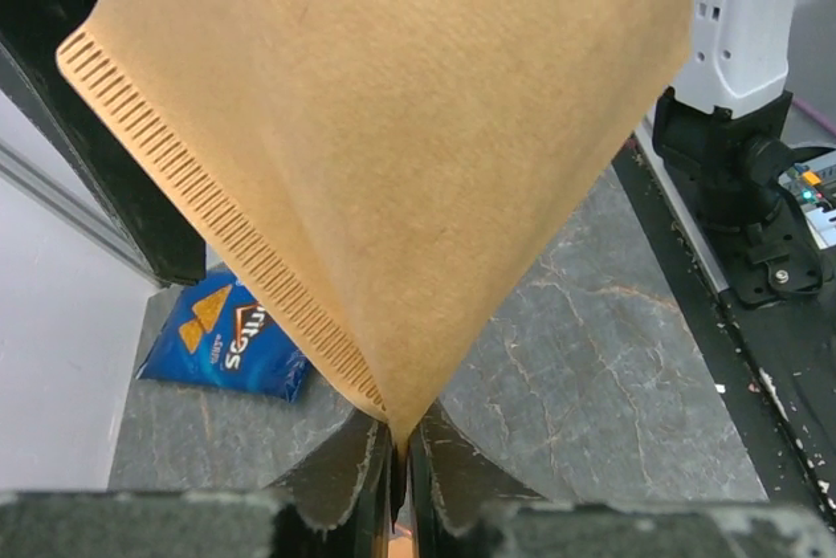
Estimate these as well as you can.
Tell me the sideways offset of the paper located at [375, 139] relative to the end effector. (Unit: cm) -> Left: 0.4 centimetres
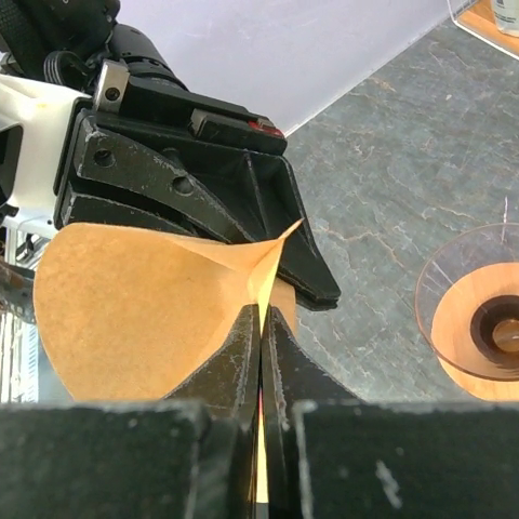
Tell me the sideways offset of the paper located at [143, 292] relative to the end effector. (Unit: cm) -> Left: 3.9 centimetres
